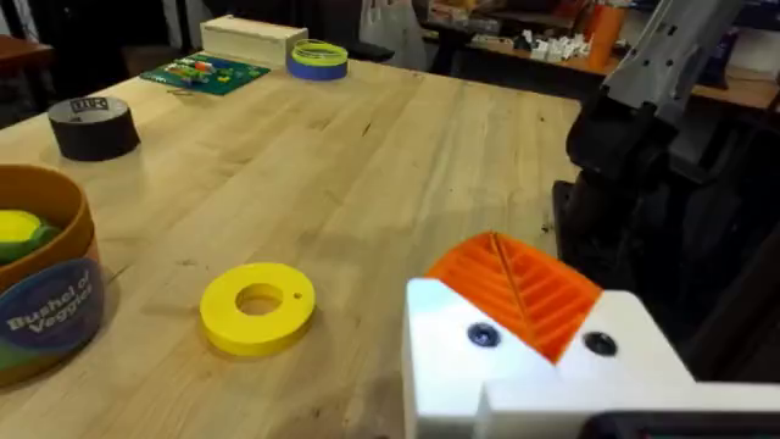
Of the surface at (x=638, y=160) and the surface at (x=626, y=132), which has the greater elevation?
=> The surface at (x=626, y=132).
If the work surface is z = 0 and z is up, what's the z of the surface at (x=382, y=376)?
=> Around 0.0 centimeters.
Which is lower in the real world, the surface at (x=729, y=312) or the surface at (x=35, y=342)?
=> The surface at (x=35, y=342).
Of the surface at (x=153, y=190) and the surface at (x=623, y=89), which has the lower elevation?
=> The surface at (x=153, y=190).
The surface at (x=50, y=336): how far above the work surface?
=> Around 3.4 centimeters.
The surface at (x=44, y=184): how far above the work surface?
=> Around 8.8 centimeters.
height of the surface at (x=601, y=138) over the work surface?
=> Around 12.4 centimeters.
